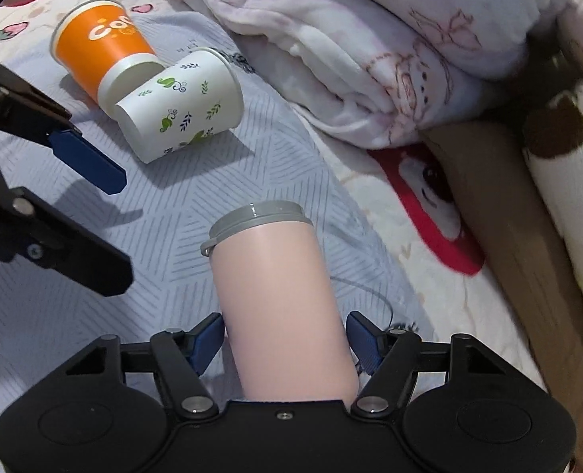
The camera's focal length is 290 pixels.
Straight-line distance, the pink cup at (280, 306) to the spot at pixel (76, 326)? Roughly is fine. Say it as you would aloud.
One hundred thirty millimetres.
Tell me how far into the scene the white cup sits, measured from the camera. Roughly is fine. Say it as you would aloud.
One hundred seventy-six millimetres.
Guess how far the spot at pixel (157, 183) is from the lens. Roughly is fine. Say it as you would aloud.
One hundred ninety-seven millimetres.
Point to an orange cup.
(100, 51)
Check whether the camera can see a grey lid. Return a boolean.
True
